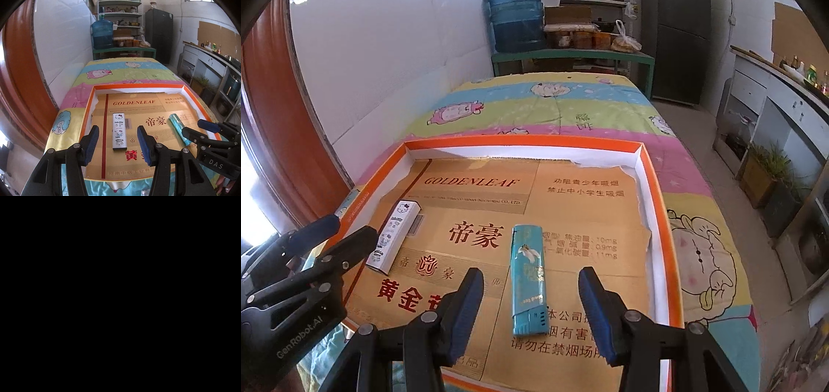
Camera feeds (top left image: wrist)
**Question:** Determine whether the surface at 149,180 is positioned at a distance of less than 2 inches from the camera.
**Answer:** no

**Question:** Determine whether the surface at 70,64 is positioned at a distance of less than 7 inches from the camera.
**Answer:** no

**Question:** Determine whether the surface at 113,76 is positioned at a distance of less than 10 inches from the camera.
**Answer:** no

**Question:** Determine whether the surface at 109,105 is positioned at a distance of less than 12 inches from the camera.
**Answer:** yes

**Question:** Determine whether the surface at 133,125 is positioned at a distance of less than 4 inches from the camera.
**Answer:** no

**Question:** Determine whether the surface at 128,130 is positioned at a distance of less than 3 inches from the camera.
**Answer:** no

